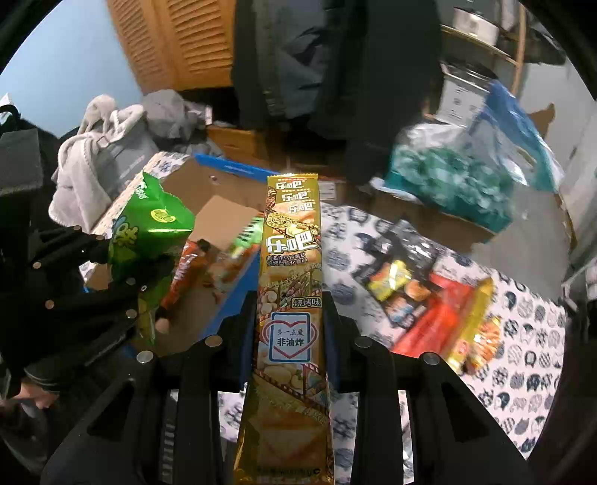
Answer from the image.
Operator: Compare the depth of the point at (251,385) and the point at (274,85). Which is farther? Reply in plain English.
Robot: Seen from the camera, of the point at (251,385) and the point at (274,85) the further one is the point at (274,85).
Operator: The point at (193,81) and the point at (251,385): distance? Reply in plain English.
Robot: Going straight from the point at (193,81) to the point at (251,385) covers 39.2 inches.
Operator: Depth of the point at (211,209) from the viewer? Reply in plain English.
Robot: The distance from the camera to the point at (211,209) comes out to 17.5 inches.
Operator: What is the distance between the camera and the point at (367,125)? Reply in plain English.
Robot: The depth of the point at (367,125) is 15.7 inches.
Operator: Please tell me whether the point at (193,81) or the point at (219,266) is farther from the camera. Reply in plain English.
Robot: Of the pair the point at (193,81) and the point at (219,266), the one farther out is the point at (193,81).
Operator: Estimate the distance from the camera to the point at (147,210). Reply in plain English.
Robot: In camera coordinates, the point at (147,210) has a depth of 5.4 inches.
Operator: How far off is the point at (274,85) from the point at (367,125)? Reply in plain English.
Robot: Between the point at (367,125) and the point at (274,85), the distance is 11.4 inches.
